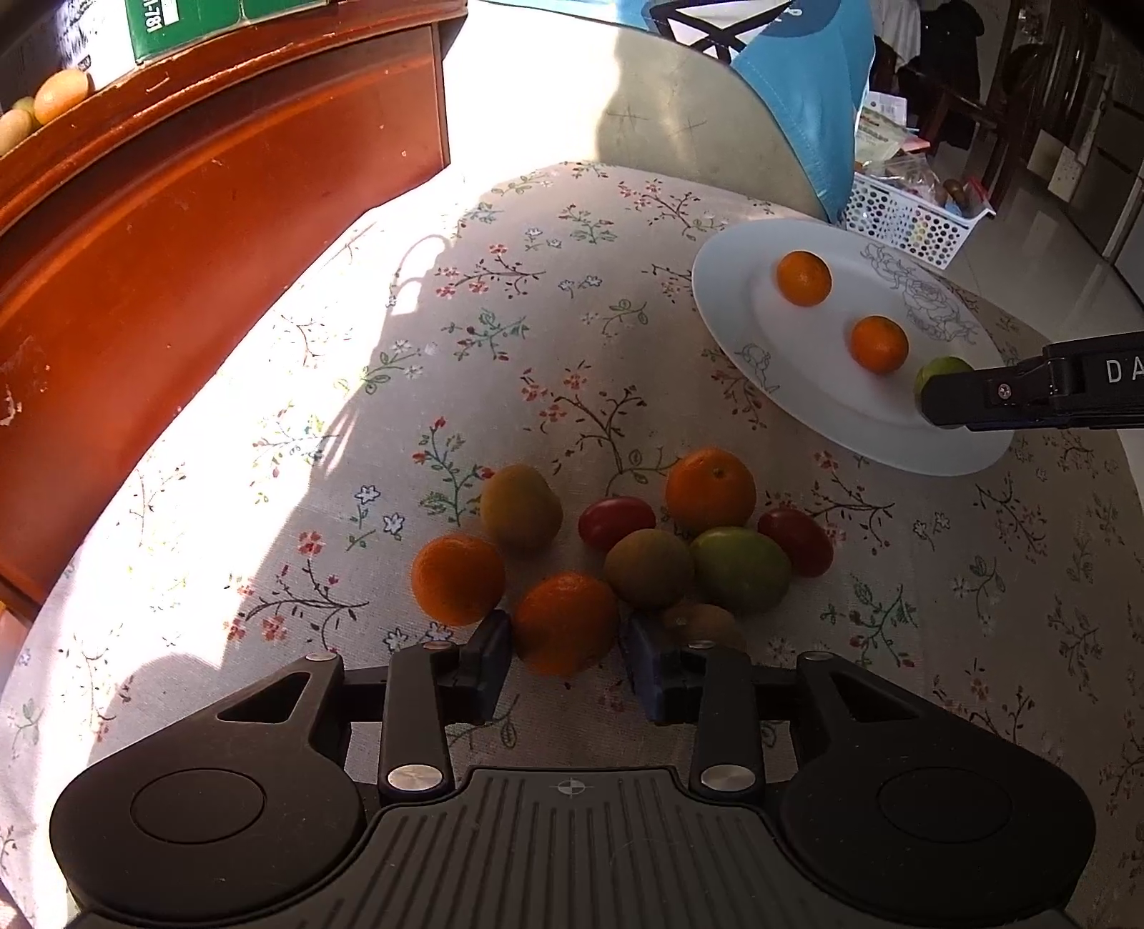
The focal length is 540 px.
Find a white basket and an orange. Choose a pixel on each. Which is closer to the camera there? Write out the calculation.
White basket: pixel (887, 214), depth ~ 95.1 cm
Orange: pixel (458, 572), depth ~ 15.3 cm
Comparison: 15.3 < 95.1
Answer: orange
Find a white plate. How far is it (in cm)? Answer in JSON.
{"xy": [792, 349], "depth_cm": 24.6}
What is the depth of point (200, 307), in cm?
22.3
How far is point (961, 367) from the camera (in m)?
0.16
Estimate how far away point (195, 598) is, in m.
0.17
